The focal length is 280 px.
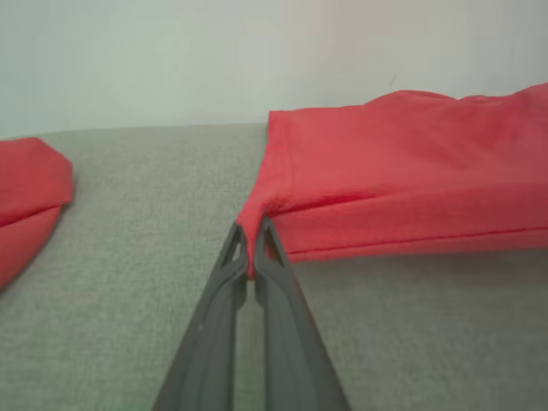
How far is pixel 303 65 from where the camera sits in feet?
1.419

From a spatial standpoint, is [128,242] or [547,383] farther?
[128,242]

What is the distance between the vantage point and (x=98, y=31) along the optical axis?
36.6cm

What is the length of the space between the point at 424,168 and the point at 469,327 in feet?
0.337

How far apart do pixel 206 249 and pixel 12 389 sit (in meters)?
0.099

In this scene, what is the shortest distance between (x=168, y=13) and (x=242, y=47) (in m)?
0.108

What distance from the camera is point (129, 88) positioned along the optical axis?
0.415m

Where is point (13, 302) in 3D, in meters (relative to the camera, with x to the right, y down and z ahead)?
(-0.126, 0.047, 0.117)

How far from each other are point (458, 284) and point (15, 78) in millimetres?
590

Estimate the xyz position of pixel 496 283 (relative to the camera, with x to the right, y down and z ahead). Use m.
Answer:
(0.108, 0.038, 0.139)

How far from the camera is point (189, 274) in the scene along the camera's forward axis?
0.440 feet

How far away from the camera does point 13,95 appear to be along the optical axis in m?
0.393

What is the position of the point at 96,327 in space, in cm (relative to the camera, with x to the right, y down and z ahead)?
(-7.8, 5.4, 11.1)

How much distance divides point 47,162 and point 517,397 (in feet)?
0.885

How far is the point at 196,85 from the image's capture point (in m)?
0.428

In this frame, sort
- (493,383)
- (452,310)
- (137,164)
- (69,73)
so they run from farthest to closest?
(69,73) > (137,164) > (452,310) > (493,383)

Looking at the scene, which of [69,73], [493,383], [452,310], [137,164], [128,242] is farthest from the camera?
[69,73]

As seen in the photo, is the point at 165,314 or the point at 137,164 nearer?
the point at 165,314

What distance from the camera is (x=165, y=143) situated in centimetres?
25.0

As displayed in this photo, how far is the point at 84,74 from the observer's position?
1.292 feet

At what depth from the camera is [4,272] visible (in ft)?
0.394

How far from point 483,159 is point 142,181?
0.239 metres
